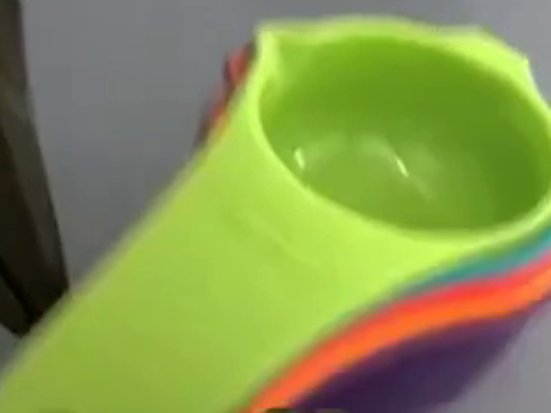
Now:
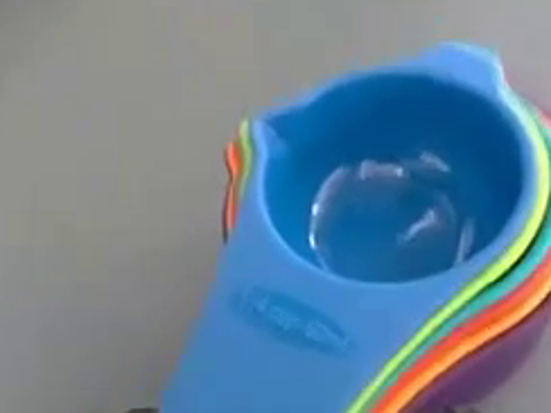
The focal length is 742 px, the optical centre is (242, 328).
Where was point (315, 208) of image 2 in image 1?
[297, 153]
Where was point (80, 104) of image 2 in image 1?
[53, 21]
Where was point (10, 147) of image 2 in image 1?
out of view
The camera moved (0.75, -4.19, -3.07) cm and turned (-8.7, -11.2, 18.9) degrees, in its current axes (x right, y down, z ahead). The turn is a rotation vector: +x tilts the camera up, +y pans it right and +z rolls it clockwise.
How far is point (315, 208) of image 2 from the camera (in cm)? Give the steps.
Match in image 1: (297, 153)
Lens distortion: small
Without the rotation = (297, 153) rotated by (8.7, 11.2, -18.9) degrees = (366, -10)
Parallax in y = -10 - 208 = -218 px
Pixels from centre = -10 - 328 = -338 px
Depth = (focal length × move down - pixels from centre × move ahead) / parallax = (742 × (-4.19) - (-338) × (-3.07)) / (-218) = (-3108.98 - 1037.66) / (-218) = -4146.64 / (-218) = 19.0 cm
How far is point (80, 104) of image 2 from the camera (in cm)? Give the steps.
Match in image 1: (53, 21)
Lens distortion: small
Without the rotation = (53, 21) rotated by (8.7, 11.2, -18.9) degrees = (83, -43)
Parallax in y = -43 - 104 = -147 px
Pixels from centre = -43 - 328 = -371 px
Depth = (focal length × move down - pixels from centre × move ahead) / parallax = (742 × (-4.19) - (-371) × (-3.07)) / (-147) = (-3108.98 - 1138.97) / (-147) = -4247.95 / (-147) = 28.9 cm
